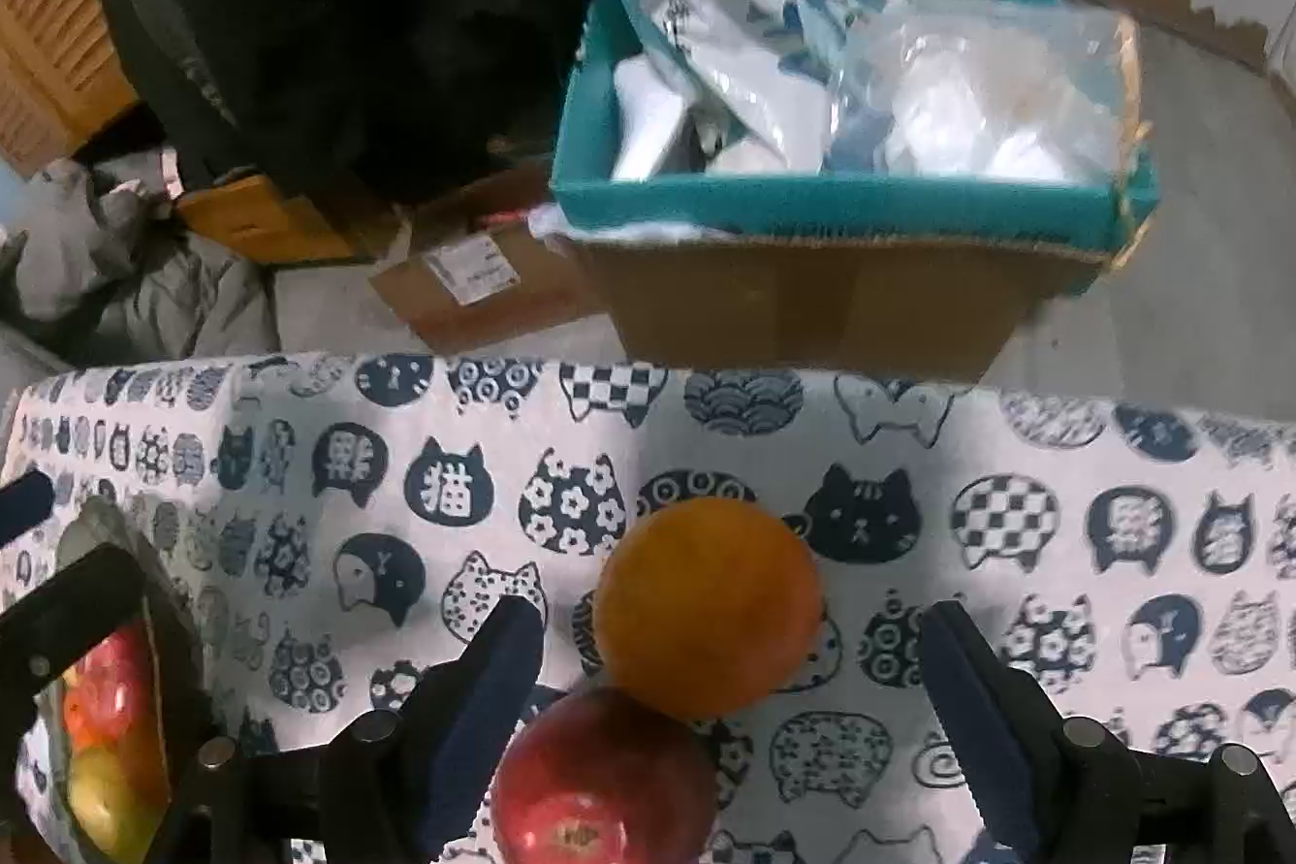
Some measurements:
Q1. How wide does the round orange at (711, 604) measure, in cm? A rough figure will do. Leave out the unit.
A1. 6

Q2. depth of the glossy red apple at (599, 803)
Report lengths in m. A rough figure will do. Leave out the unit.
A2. 0.13

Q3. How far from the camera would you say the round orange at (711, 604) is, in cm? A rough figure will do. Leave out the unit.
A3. 14

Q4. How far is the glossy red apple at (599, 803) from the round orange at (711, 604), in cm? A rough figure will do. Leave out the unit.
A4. 6

